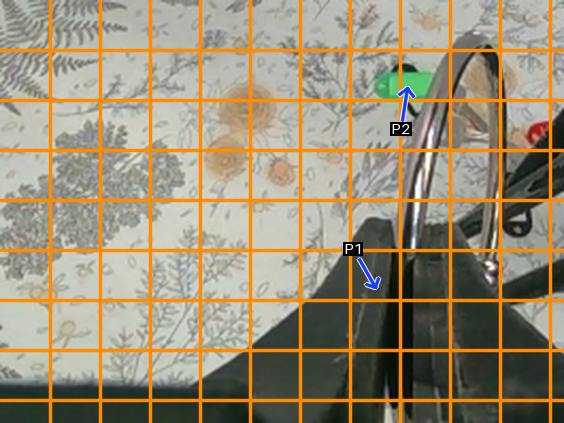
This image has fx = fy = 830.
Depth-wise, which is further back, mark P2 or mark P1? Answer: mark P2
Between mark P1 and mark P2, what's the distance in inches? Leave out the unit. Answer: 19.8
